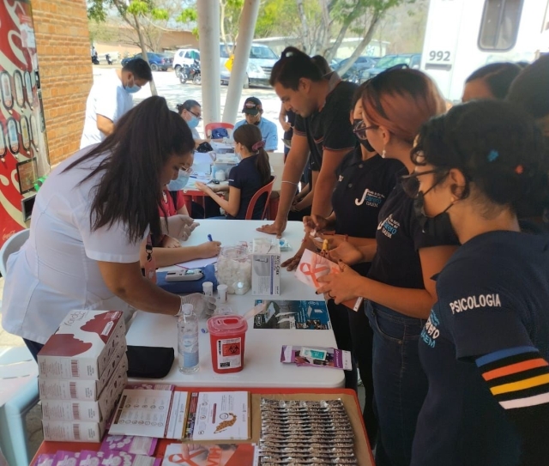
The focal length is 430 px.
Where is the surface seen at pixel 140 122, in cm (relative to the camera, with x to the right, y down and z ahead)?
(-38, -31, 123)

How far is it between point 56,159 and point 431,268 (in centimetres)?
509

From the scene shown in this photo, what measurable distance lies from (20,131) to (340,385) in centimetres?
360

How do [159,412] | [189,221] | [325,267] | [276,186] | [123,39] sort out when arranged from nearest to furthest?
[159,412] < [325,267] < [189,221] < [276,186] < [123,39]

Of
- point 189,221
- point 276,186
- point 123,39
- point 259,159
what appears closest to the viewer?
point 189,221

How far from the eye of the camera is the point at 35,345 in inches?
54.5

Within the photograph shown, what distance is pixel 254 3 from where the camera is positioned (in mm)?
6160

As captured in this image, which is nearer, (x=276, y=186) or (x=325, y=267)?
(x=325, y=267)

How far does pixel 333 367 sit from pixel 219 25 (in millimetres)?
6031

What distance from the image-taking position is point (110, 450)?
3.19ft

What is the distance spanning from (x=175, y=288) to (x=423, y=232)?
97 cm

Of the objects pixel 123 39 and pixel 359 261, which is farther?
pixel 123 39

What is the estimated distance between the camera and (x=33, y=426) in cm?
200

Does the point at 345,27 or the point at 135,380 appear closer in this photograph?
the point at 135,380

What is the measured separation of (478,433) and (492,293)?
39 centimetres

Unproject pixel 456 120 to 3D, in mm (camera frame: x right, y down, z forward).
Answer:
(349, -215, 828)

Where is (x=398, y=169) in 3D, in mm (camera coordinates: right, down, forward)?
(436, -223, 1521)

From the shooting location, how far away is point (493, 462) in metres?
0.94

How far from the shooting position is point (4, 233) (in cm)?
355

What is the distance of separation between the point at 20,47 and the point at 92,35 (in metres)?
5.38

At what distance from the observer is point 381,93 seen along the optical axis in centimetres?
127

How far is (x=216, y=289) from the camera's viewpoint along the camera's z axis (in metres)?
1.65

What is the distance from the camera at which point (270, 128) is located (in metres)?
4.98
